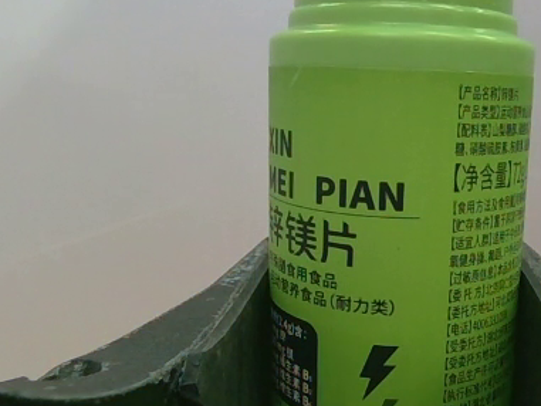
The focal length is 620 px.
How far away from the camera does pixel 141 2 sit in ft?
2.320

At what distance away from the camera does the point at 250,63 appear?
820 mm

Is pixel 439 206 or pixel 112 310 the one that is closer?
pixel 439 206

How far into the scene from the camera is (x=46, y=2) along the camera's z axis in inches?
25.42

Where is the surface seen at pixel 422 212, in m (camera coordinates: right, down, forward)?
(0.024, 0.002, 0.094)

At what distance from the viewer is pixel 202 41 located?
2.518 feet

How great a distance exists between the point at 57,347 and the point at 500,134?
27.43 inches

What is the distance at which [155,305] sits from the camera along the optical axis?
79.3 centimetres

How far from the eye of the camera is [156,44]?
0.729m

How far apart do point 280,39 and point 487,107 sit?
36mm

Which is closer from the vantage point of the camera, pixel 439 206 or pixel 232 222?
pixel 439 206

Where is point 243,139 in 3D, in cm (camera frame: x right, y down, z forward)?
(-3.2, -8.4, 83.8)

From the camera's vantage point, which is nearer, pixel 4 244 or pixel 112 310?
pixel 4 244

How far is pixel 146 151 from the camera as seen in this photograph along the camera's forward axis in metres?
0.749

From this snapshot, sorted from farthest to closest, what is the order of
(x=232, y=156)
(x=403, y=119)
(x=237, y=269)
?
(x=232, y=156)
(x=237, y=269)
(x=403, y=119)

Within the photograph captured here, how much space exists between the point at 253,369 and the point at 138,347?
2.4cm

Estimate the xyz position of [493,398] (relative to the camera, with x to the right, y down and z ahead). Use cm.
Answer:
(3.9, 3.5, 10.5)

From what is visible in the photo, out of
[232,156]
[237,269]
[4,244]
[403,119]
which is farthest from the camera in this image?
[232,156]

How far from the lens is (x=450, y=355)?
9.9cm

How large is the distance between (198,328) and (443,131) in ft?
0.154

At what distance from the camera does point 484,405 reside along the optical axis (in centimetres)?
10.4

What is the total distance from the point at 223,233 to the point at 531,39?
0.475 metres

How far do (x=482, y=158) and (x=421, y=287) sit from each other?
2.3 centimetres
